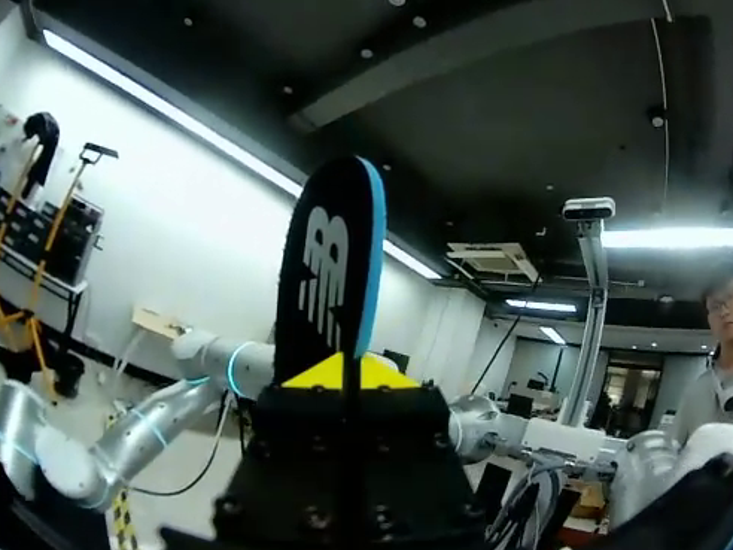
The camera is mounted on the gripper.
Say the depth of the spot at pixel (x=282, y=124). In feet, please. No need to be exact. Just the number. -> 10
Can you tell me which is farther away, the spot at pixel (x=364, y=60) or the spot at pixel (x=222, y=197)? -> spot at pixel (x=222, y=197)
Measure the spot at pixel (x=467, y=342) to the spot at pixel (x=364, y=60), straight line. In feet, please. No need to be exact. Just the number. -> 15
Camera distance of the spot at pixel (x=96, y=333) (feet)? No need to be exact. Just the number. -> 7
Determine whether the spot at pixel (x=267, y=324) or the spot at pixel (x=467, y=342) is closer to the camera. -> spot at pixel (x=267, y=324)
